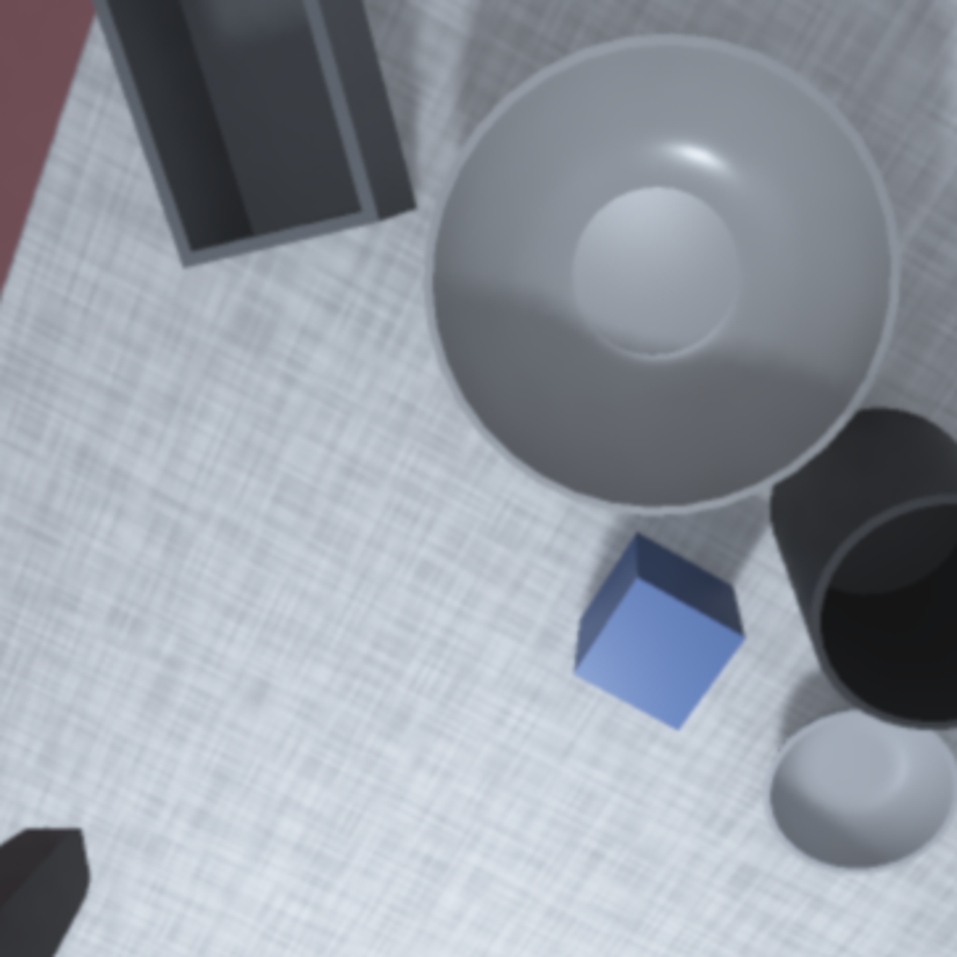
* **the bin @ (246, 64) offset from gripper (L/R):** left by 130 mm
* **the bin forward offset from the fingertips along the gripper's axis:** 327 mm
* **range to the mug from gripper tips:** 353 mm
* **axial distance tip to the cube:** 275 mm
